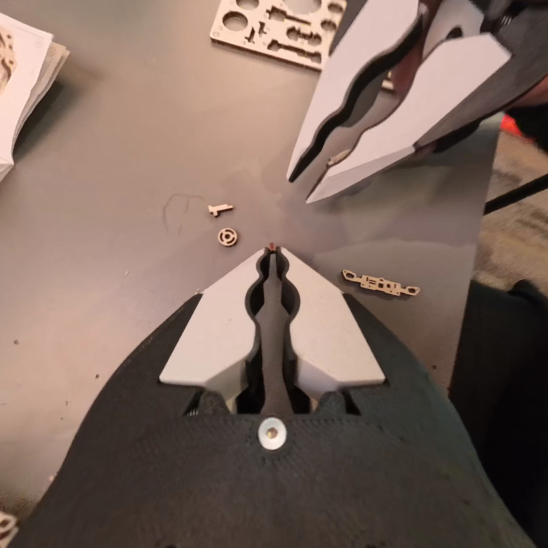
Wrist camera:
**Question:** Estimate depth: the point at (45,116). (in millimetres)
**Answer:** 165 millimetres

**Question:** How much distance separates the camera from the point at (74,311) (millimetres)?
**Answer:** 144 millimetres

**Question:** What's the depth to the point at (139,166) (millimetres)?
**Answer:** 166 millimetres

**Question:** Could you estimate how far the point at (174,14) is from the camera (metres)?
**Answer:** 0.191 metres

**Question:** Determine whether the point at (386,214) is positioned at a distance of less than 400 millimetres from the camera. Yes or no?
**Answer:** yes

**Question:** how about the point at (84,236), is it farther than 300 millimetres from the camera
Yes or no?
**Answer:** no

